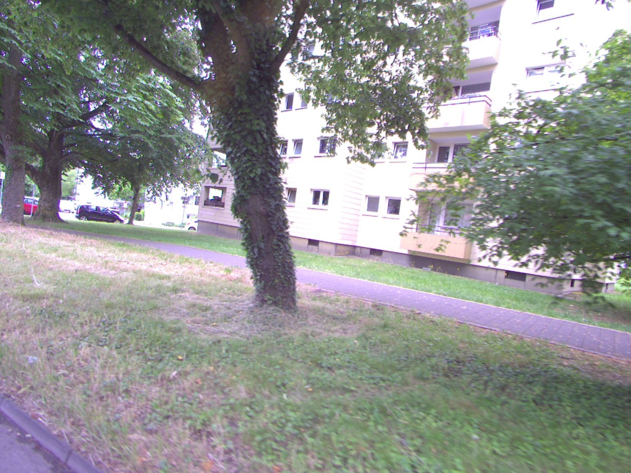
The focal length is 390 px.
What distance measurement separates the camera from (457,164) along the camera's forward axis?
152 inches

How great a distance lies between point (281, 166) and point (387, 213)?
14483 mm

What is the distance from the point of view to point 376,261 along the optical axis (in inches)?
717

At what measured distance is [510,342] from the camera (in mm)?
5642

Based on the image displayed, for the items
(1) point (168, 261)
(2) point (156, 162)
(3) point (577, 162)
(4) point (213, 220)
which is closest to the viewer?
(3) point (577, 162)

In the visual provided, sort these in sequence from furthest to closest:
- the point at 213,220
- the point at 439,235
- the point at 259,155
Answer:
1. the point at 213,220
2. the point at 439,235
3. the point at 259,155

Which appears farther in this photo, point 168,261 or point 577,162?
point 168,261

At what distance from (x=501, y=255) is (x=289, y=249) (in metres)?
2.87

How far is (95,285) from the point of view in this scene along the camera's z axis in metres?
6.20

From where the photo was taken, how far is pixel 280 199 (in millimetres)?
5349

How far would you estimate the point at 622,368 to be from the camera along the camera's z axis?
4.86m

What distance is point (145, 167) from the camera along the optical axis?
85.7 feet

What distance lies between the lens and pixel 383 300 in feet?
26.0

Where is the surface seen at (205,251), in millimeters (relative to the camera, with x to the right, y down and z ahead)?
(-4055, 549, 14739)

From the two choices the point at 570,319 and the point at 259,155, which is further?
the point at 570,319

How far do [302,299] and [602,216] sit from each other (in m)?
5.42

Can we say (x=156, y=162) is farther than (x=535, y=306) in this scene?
Yes

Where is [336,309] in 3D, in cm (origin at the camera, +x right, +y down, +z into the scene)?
(36, 121, 667)

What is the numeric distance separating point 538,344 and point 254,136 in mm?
5002

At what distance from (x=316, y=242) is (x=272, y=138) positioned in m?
15.3

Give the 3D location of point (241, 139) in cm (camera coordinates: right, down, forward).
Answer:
(-93, -117, 501)

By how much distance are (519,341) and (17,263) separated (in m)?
8.61

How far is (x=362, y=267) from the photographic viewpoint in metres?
15.6
